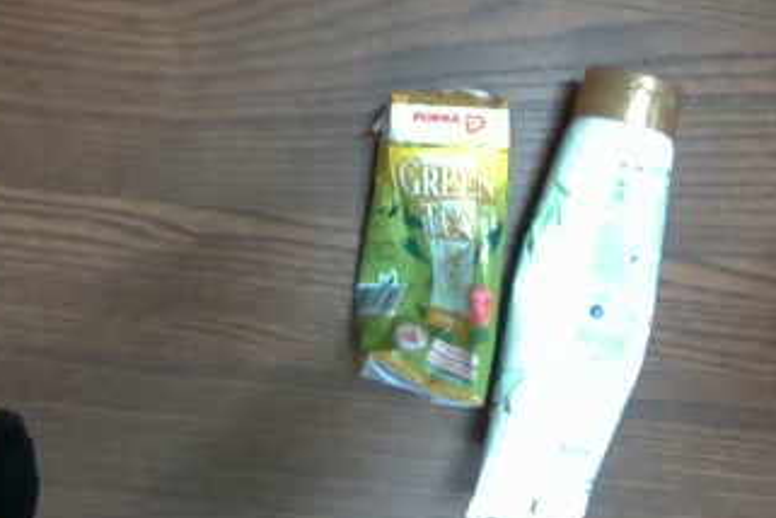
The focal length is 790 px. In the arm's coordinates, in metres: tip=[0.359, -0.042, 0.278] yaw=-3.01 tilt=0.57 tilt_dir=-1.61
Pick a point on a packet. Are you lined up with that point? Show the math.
Packet: at (433, 248)
Spot straight below the gripper: (367, 315)
Offset right in the picture ~ 0.028 m
Offset up in the picture ~ 0.031 m
Picture right, in the arm's axes = (cos(yaw), sin(yaw)) = (cos(-3.01), sin(-3.01)) = (-0.991, -0.131)
Picture up, in the arm's axes = (-sin(yaw), cos(yaw)) = (0.131, -0.991)
Move = offset right * picture right + offset up * picture up = 0.028 * (-0.991, -0.131) + 0.031 * (0.131, -0.991) = (-0.024, -0.034) m
New position = tip + move = (0.359, -0.042) + (-0.024, -0.034) = (0.335, -0.076) m
Length of the move = sqrt((-0.024)**2 + (-0.034)**2) = 0.042 m
Lined up (within 0.02 m)? 0.042 >= 0.02, so no
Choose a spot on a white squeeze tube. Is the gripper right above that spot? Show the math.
White squeeze tube: at (588, 269)
Spot straight below the gripper: (367, 315)
Offset right in the picture ~ 0.098 m
Offset up in the picture ~ 0.021 m
Picture right, in the arm's axes = (cos(yaw), sin(yaw)) = (cos(-3.01), sin(-3.01)) = (-0.991, -0.131)
Picture up, in the arm's axes = (-sin(yaw), cos(yaw)) = (0.131, -0.991)
Move = offset right * picture right + offset up * picture up = 0.098 * (-0.991, -0.131) + 0.021 * (0.131, -0.991) = (-0.094, -0.034) m
New position = tip + move = (0.359, -0.042) + (-0.094, -0.034) = (0.265, -0.076) m
Length of the move = sqrt((-0.094)**2 + (-0.034)**2) = 0.100 m
Lined up (within 0.02 m)? 0.100 >= 0.02, so no
